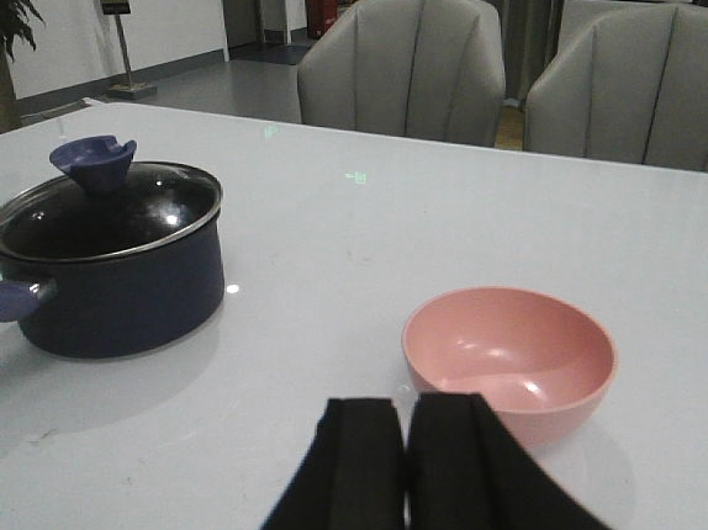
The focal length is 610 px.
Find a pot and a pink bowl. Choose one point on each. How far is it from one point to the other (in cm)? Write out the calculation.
Pot: pixel (111, 259), depth: about 42.0 cm
Pink bowl: pixel (519, 348), depth: about 44.4 cm
Difference in the image plane: about 29.3 cm
Depth difference = 44.4 - 42.0 = 2.4 cm
Straight-line distance = sqrt(difference in the image plane^2 + depth difference^2) = sqrt(29.3^2 + 2.4^2) = 29.4 cm
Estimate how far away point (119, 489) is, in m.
0.356
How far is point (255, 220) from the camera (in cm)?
68.4
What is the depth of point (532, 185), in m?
0.784
